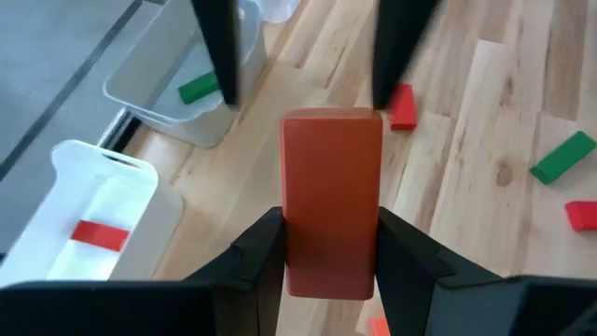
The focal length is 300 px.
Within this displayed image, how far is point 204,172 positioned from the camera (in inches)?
15.19

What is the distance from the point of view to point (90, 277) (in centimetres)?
34.6

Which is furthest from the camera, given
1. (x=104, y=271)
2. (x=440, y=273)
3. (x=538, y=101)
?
(x=538, y=101)

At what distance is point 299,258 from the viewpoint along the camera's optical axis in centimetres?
9.6

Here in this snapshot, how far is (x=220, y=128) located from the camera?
0.39 meters

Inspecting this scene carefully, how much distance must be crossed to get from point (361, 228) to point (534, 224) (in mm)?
332

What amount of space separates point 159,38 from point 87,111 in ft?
4.86

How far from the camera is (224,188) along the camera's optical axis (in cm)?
37.3

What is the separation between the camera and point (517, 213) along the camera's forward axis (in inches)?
12.92

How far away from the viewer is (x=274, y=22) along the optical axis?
483mm

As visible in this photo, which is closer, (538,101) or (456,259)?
(456,259)

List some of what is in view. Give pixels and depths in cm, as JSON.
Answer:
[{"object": "green block", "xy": [197, 89], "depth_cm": 42.6}, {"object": "coral orange-red oblong block", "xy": [331, 188], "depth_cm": 8.9}]

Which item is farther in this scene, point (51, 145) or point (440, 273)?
point (51, 145)

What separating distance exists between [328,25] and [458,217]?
1.105 feet

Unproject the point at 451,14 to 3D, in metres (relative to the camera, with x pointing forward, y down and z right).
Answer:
(0.454, -0.237, 0.229)

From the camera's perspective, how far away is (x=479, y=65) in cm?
41.2

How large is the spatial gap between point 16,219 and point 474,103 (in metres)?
1.83

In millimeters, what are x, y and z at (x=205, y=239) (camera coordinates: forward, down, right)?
(350, 79, -110)
